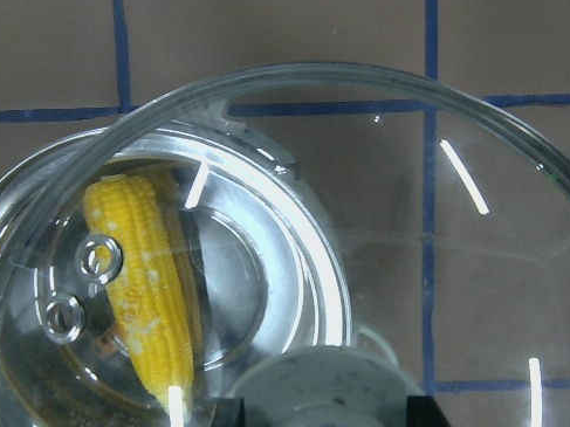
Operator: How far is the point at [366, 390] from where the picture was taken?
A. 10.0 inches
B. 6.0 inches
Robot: B
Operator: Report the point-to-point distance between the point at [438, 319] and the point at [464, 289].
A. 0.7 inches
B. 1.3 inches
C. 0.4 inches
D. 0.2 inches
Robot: B
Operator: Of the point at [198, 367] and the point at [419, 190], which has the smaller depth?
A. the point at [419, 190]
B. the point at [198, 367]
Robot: B
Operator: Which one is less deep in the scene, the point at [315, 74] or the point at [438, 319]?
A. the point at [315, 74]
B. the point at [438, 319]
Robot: A
